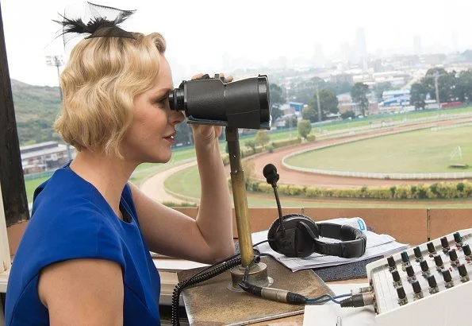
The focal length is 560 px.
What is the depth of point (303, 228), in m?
1.486
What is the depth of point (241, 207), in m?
1.343
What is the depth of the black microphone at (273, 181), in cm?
146.7
